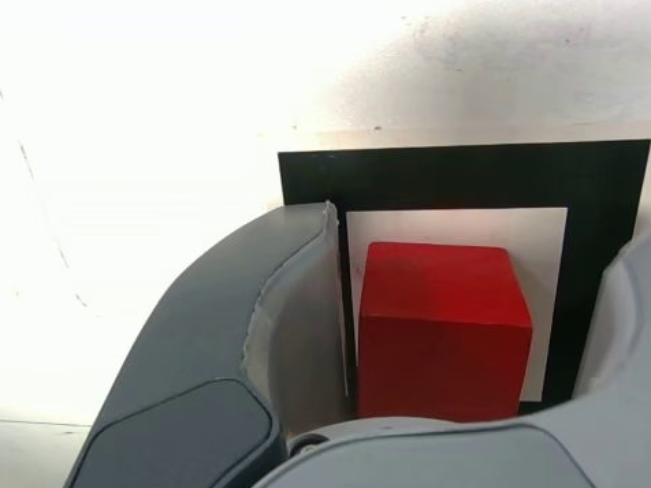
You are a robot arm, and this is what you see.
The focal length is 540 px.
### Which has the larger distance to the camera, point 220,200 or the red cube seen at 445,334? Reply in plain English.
Of point 220,200 and the red cube seen at 445,334, the camera is farther from point 220,200.

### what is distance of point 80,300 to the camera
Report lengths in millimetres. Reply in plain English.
Point 80,300 sits 185 millimetres from the camera.

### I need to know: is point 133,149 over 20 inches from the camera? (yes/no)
no

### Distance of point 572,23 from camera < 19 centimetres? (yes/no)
yes

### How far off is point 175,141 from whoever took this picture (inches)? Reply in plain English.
The distance from the camera to point 175,141 is 6.1 inches.

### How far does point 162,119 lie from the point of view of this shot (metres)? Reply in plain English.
The z-distance from the camera to point 162,119 is 0.151 metres.

